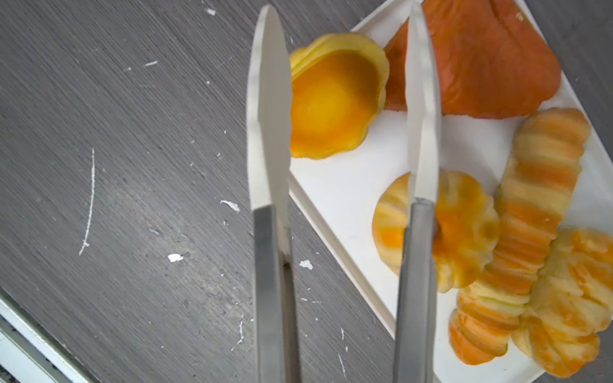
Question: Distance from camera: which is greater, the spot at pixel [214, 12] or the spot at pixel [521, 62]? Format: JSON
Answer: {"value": "spot at pixel [214, 12]"}

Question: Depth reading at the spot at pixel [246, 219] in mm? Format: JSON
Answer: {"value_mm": 282}

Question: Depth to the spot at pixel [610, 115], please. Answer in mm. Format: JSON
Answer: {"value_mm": 263}

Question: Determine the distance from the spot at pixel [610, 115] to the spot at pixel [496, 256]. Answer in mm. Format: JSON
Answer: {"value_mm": 152}

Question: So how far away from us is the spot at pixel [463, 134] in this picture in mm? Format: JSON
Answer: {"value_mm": 268}

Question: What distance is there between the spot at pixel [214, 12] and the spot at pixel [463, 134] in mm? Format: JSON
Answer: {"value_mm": 209}

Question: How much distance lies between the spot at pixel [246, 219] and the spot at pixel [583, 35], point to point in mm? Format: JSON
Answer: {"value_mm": 305}

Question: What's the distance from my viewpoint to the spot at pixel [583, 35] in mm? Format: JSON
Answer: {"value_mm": 263}

